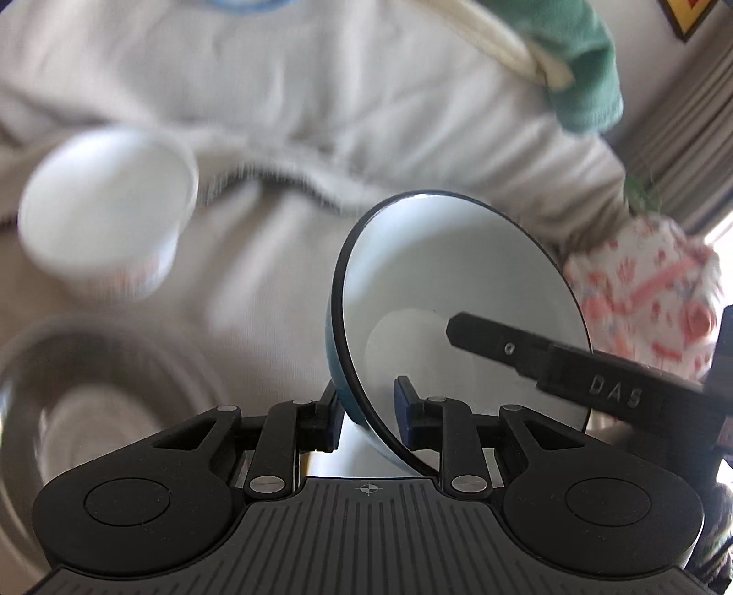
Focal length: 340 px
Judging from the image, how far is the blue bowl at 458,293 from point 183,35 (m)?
Around 0.371 m.
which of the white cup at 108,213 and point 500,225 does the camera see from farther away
The white cup at 108,213.
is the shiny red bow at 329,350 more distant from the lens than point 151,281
Shiny red bow not found.
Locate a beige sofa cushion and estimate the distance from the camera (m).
275,284, 0.297 m
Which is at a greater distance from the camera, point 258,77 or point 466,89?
Point 466,89.
